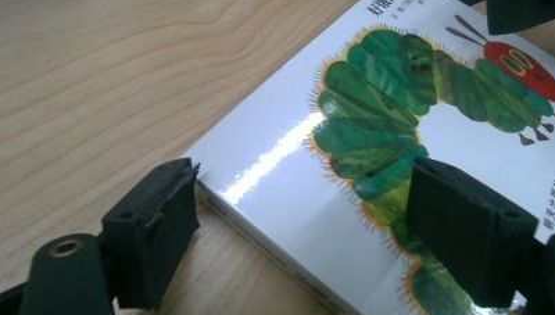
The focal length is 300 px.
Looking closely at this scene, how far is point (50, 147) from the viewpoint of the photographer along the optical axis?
0.109m

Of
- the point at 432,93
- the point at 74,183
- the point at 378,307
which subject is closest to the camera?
the point at 378,307

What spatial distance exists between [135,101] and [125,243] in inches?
3.31

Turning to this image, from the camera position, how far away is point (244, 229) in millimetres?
96

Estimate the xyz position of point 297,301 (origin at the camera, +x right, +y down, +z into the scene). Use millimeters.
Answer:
(7, 50, 103)

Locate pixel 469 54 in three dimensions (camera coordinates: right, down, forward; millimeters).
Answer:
(103, -55, 163)

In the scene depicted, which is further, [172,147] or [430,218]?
[172,147]

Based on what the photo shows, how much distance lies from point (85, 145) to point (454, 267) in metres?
0.127

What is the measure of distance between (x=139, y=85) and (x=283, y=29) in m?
0.088

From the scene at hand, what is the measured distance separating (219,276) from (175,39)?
0.116m

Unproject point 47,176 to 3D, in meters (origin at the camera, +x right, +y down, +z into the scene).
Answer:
(-0.082, 0.007, 0.104)

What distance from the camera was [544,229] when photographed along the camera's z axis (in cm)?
10.5

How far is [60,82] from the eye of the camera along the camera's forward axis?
124mm

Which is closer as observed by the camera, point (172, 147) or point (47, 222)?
point (47, 222)

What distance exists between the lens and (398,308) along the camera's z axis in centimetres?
8.3

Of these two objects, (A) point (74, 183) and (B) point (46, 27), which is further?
(B) point (46, 27)

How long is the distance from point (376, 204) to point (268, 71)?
9.0cm

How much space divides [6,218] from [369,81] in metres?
0.142

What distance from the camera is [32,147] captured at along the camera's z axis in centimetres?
10.8

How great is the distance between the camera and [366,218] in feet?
0.309

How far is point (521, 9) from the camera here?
0.129 meters

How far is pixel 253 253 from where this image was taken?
10.8 centimetres

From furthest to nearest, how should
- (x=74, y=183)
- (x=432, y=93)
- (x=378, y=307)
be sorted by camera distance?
(x=432, y=93) → (x=74, y=183) → (x=378, y=307)
